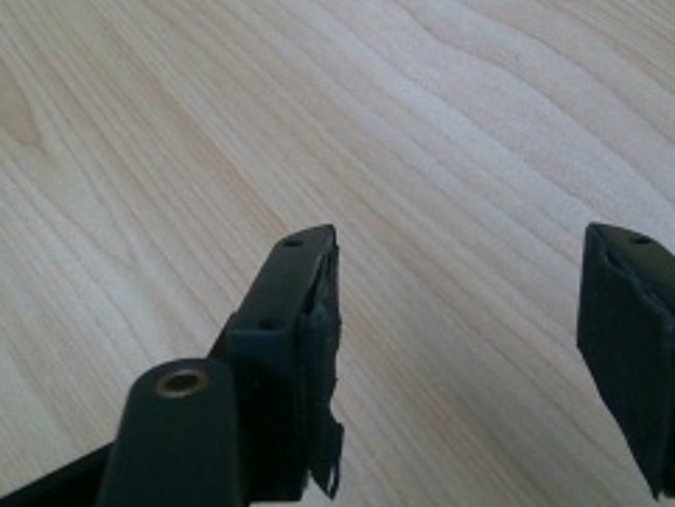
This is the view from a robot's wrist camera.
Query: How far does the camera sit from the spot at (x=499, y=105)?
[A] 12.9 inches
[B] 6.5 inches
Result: B
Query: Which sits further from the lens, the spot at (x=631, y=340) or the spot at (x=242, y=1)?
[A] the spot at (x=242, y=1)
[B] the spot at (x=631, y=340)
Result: A
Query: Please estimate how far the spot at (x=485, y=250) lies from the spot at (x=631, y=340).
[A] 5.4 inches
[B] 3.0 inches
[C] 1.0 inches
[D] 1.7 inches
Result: B
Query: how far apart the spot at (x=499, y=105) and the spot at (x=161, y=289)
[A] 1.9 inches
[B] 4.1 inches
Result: B
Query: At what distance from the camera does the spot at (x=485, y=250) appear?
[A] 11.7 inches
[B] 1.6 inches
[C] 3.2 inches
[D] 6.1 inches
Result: D
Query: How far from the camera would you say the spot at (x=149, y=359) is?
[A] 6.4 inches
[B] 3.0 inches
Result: A
